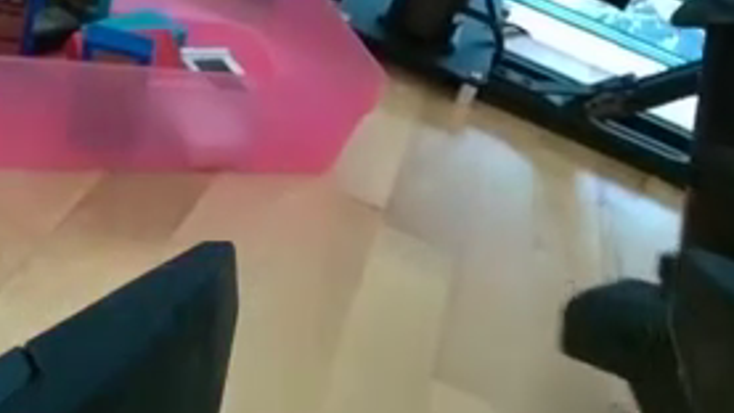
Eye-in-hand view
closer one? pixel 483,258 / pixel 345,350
Pixel 345,350

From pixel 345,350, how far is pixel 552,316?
0.137 metres

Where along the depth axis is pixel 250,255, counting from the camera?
0.430 metres

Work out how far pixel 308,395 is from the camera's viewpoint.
0.374 metres

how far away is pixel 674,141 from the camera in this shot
0.690 metres

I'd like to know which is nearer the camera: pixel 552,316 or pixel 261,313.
Pixel 261,313

